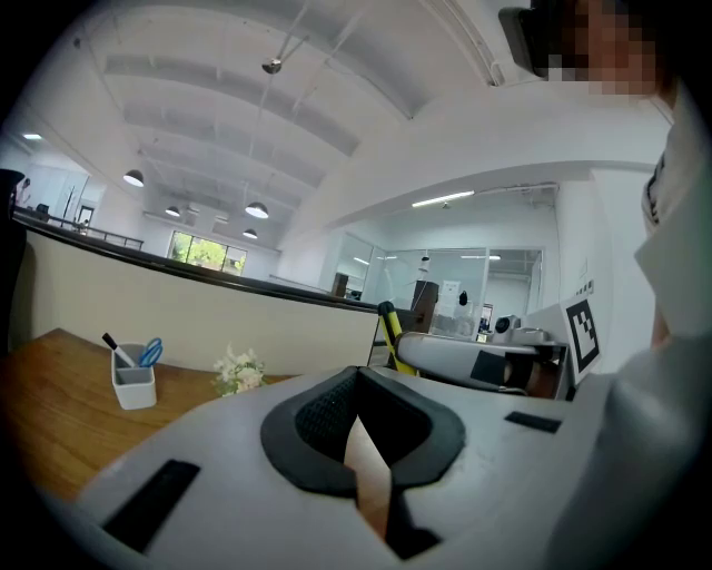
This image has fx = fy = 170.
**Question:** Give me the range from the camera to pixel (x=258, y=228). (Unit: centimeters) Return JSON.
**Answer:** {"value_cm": 521}

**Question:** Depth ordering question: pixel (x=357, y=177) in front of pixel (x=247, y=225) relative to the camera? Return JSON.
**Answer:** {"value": true}

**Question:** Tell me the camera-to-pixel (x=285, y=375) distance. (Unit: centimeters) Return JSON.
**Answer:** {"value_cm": 52}

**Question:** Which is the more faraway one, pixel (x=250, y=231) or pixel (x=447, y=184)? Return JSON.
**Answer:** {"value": "pixel (x=250, y=231)"}

